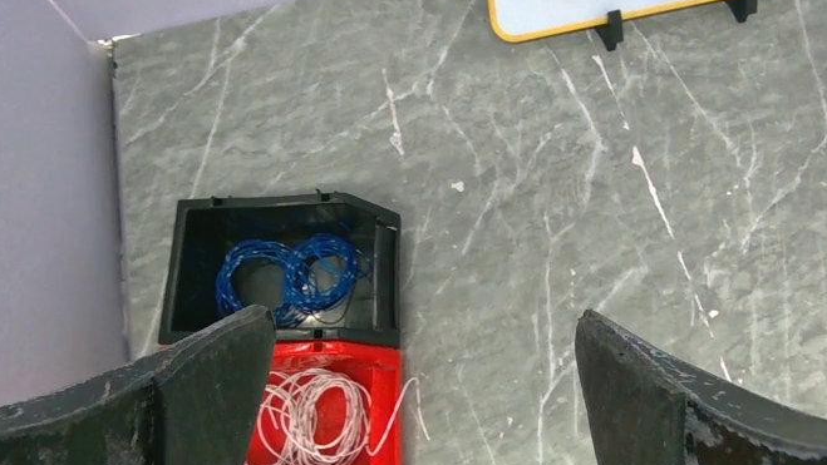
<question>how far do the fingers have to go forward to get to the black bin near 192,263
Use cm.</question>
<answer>19.2 centimeters.</answer>
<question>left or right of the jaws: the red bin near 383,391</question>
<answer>Left.</answer>
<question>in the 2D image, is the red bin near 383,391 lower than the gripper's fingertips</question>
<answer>Yep.</answer>
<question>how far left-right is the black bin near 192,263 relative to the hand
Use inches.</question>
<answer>Left: 8.0 inches.</answer>
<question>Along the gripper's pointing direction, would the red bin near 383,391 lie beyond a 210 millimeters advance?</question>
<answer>Nope.</answer>
